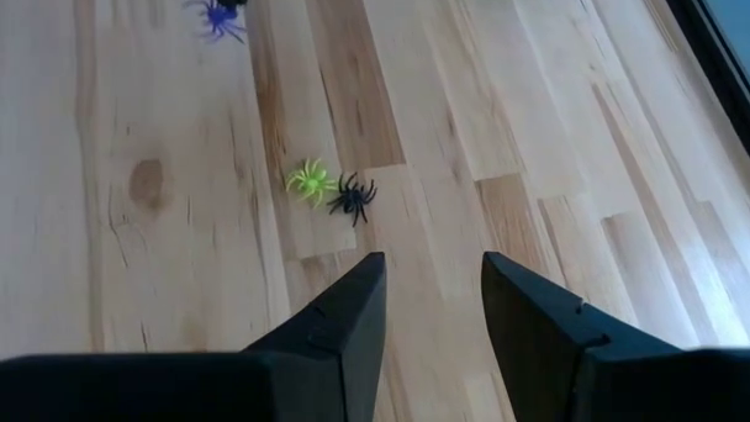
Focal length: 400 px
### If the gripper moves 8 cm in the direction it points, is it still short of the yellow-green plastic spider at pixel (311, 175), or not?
Yes

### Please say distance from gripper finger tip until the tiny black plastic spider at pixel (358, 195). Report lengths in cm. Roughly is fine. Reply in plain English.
I estimate 15 cm.

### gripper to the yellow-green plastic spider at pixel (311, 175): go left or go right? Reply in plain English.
It's left for the yellow-green plastic spider at pixel (311, 175).

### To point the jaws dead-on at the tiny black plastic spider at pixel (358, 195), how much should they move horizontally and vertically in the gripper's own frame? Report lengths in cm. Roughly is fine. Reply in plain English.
To line the gripper up with the tiny black plastic spider at pixel (358, 195) in its own frame, it should move 4 cm to the left and 3 cm down.

